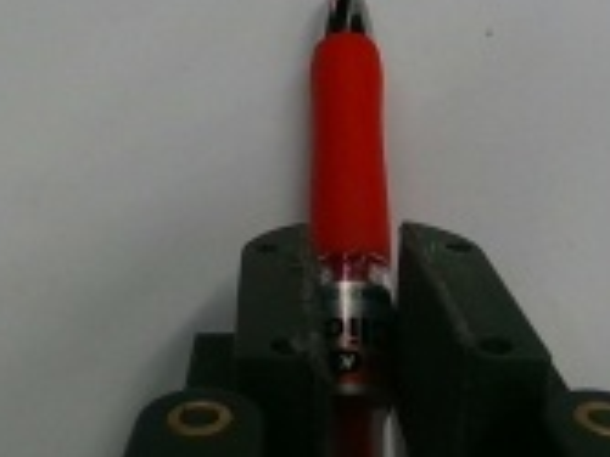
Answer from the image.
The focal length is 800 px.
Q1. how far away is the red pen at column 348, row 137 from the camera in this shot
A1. Somewhere near 103 mm.

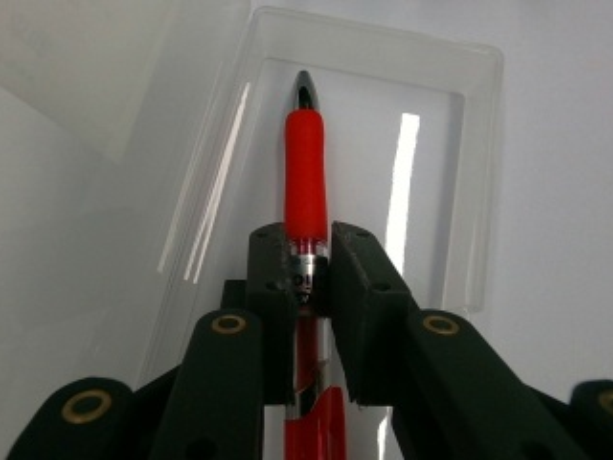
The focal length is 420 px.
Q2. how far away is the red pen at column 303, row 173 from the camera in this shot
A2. Somewhere near 97 mm.

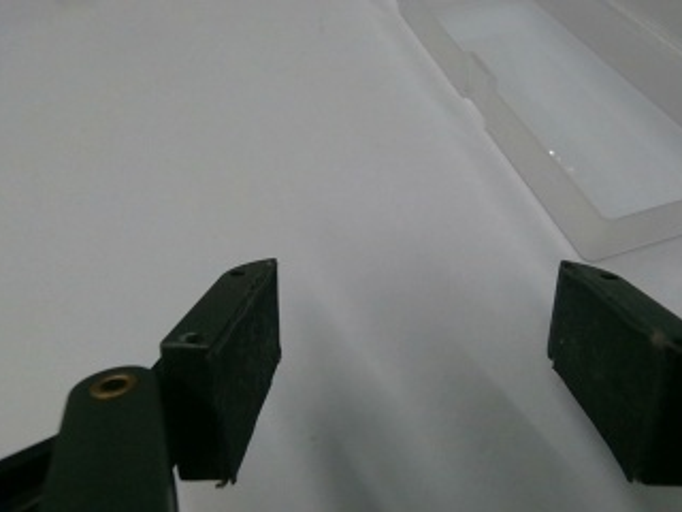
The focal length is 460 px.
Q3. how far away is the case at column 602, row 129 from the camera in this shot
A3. Somewhere near 168 mm.

